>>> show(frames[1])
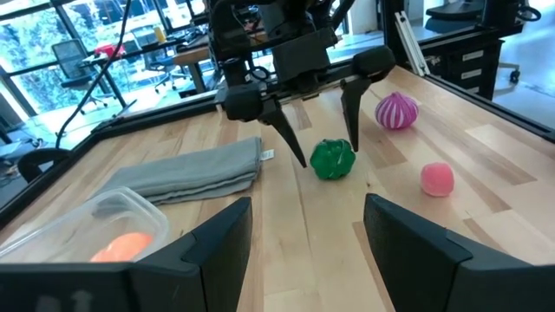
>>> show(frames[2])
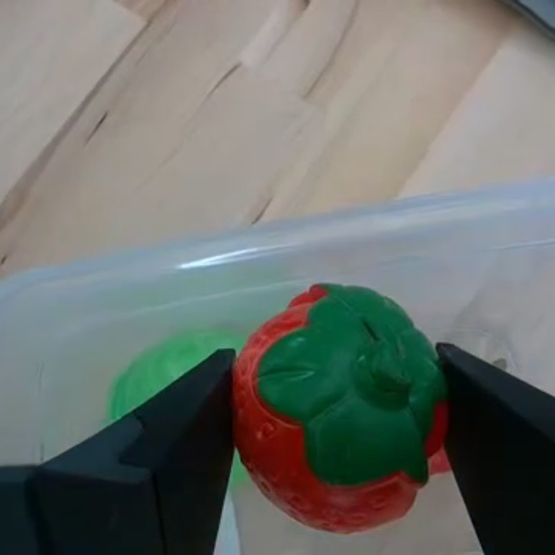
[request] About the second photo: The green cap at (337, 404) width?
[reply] About 0.033 metres across.
